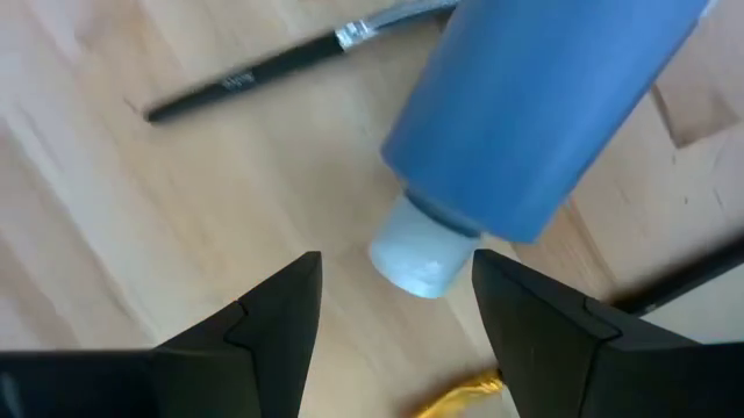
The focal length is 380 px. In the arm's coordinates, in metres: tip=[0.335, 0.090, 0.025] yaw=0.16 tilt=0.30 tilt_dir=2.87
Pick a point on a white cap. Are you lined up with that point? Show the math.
White cap: at (420, 251)
Spot straight below the gripper: (406, 270)
Error right in the image ≈ 0.004 m
Error up in the image ≈ 0.005 m
Image right, in the arm's axes = (cos(yaw), sin(yaw)) = (cos(0.16), sin(0.16)) = (0.987, 0.159)
Image up, in the arm's axes = (-sin(yaw), cos(yaw)) = (-0.159, 0.987)
Move = error right · image right + error up · image up = 0.004 · (0.987, 0.159) + 0.005 · (-0.159, 0.987) = (0.003, 0.006) m
Target = tip + move = (0.335, 0.090) + (0.003, 0.006) = (0.338, 0.096) m
Length of the move = √(0.003² + 0.006²) = 0.007 m
Lined up (within 0.02 m)? 0.007 < 0.02, so yes
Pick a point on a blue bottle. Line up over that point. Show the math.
Blue bottle: at (543, 69)
Spot straight below the gripper: (406, 270)
Error right in the image ≈ 0.030 m
Error up in the image ≈ 0.053 m
Image right, in the arm's axes = (cos(yaw), sin(yaw)) = (cos(0.16), sin(0.16)) = (0.987, 0.159)
Image up, in the arm's axes = (-sin(yaw), cos(yaw)) = (-0.159, 0.987)
Move = error right · image right + error up · image up = 0.030 · (0.987, 0.159) + 0.053 · (-0.159, 0.987) = (0.021, 0.057) m
Target = tip + move = (0.335, 0.090) + (0.021, 0.057) = (0.356, 0.147) m
Length of the move = √(0.021² + 0.057²) = 0.061 m
Lined up before the move (within 0.02 m)? 0.061 ≥ 0.02, so no
